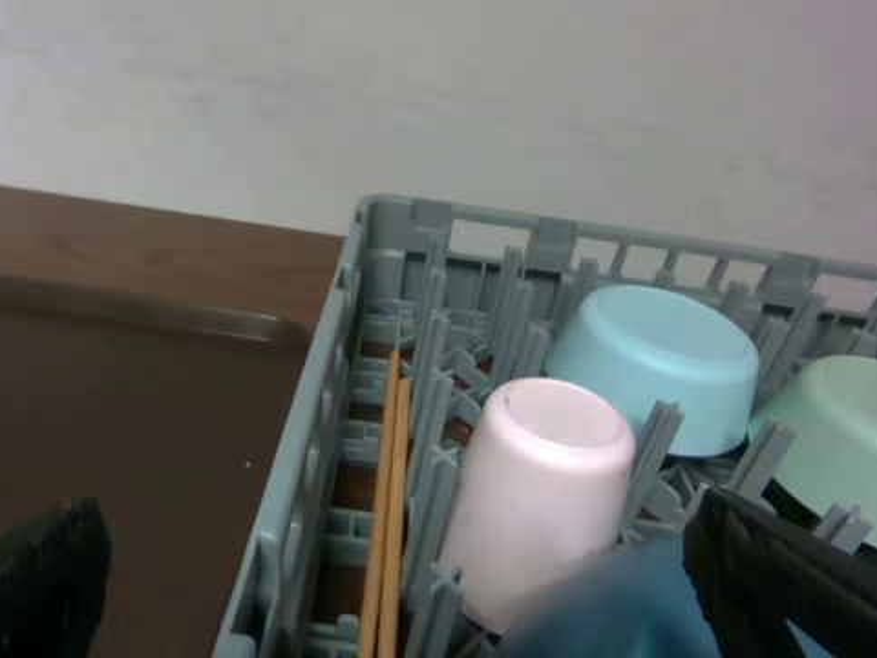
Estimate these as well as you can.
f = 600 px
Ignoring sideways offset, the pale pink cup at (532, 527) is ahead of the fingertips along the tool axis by 91 mm.
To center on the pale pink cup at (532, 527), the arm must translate right.
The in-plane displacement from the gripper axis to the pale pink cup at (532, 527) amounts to 51 mm right and 82 mm down.
